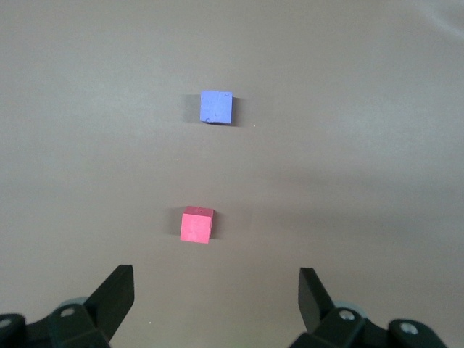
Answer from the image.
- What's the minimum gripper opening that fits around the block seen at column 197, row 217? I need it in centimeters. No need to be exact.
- approx. 6 cm
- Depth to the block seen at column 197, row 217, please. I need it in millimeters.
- approx. 583 mm
